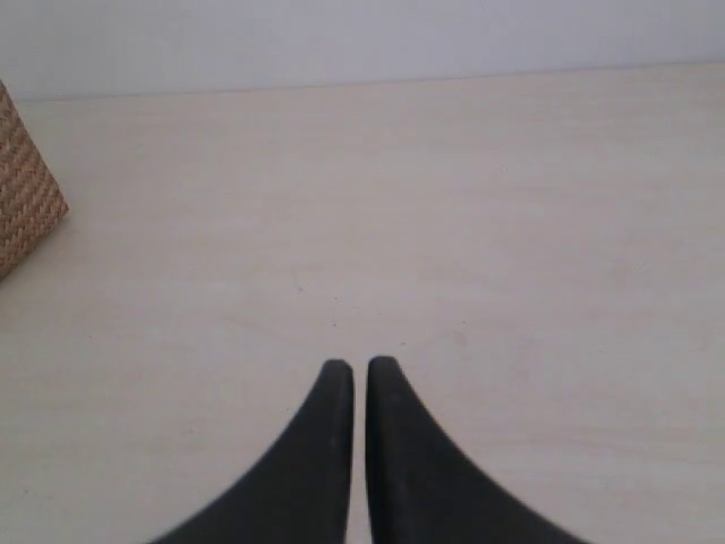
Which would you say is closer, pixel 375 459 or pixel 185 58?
pixel 375 459

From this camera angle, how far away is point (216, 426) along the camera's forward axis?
1.011 feet

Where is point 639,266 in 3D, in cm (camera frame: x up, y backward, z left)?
(-1.2, -37.4, -18.5)

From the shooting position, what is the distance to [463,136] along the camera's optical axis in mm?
537

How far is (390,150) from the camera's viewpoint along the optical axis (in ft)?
1.74

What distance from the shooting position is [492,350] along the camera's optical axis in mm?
330

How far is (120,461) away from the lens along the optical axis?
29.6 cm

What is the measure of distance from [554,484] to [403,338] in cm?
11.7

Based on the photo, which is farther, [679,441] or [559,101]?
[559,101]

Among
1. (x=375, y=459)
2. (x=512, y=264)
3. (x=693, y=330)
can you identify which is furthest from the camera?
(x=512, y=264)

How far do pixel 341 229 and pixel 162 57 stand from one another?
1.227 ft

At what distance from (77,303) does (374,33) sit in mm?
412

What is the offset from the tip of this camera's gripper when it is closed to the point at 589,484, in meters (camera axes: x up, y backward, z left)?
(-0.078, -0.143, -0.107)

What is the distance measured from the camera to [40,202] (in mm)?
445

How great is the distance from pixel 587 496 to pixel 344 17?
521 mm

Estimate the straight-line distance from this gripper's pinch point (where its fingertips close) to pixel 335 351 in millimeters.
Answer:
223

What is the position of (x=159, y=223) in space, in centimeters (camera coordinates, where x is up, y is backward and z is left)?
(2.1, -47.0, 16.9)

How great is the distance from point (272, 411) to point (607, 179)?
0.32 metres

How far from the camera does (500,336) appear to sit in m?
0.34

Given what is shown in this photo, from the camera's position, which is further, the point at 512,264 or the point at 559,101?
the point at 559,101

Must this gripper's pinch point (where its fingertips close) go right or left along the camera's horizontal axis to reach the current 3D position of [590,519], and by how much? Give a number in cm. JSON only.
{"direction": "right", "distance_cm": 10.2}

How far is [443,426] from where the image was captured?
11.58 inches

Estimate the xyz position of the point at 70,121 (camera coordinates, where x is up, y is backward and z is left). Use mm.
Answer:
(148, -655, 337)

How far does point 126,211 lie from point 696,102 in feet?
1.78

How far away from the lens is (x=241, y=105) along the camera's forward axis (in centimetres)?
64.6

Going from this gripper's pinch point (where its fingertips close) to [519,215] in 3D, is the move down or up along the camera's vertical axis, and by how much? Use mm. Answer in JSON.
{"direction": "up", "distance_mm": 57}

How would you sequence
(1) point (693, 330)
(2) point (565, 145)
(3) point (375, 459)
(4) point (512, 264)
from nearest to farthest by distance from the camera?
(3) point (375, 459), (1) point (693, 330), (4) point (512, 264), (2) point (565, 145)
